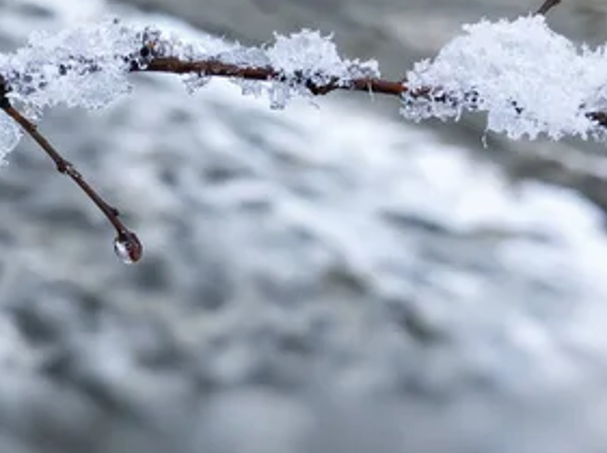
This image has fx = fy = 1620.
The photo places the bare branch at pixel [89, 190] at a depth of 18.1 cm.
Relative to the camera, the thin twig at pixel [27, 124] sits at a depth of 18.0 cm.
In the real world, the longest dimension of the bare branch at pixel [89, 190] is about 2.4 cm.
